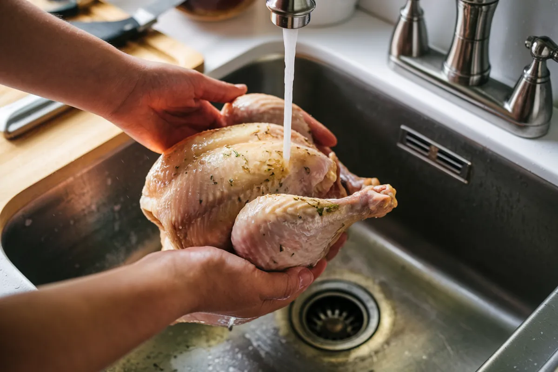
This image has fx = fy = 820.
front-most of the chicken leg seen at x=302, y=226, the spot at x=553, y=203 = the chicken leg seen at x=302, y=226
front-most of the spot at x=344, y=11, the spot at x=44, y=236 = the spot at x=44, y=236
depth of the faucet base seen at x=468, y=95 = 977 mm
